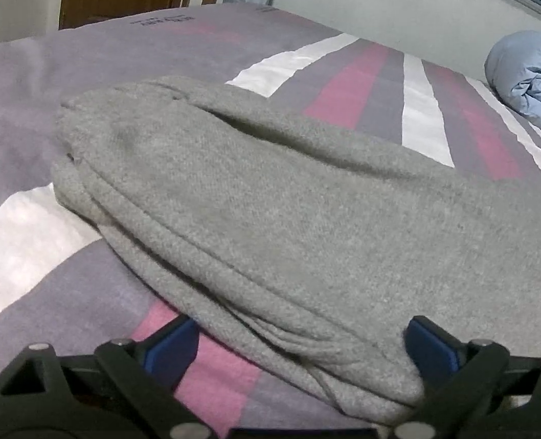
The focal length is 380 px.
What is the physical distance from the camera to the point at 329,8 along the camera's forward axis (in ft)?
4.870

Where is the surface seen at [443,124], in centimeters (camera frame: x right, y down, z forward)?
(22.0, -12.4, 44.3)

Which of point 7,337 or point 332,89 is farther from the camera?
point 332,89

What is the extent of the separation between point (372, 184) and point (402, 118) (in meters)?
0.239

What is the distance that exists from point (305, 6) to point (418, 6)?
1.637ft

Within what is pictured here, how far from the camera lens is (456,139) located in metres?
0.409

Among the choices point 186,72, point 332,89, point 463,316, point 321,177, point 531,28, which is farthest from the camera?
point 531,28

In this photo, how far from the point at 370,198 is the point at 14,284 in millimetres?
190

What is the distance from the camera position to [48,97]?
0.944 feet

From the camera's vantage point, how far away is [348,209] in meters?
0.202

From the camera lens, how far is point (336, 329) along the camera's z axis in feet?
0.413

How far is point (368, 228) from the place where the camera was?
19.4 cm

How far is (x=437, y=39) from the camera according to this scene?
55.82 inches

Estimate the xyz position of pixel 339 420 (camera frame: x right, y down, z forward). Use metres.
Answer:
(0.023, 0.070, 0.118)

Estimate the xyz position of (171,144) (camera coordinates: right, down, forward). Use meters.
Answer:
(-0.052, -0.039, 0.190)

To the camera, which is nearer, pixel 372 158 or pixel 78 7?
pixel 372 158

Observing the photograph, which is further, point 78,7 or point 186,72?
point 78,7

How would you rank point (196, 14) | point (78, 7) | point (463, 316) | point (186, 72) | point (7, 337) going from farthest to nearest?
point (78, 7)
point (196, 14)
point (186, 72)
point (463, 316)
point (7, 337)

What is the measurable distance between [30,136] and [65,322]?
6.67 inches

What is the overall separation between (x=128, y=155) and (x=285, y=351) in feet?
0.373

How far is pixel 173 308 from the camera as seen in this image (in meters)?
0.148

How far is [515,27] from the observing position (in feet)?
4.204

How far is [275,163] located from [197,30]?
1.638ft
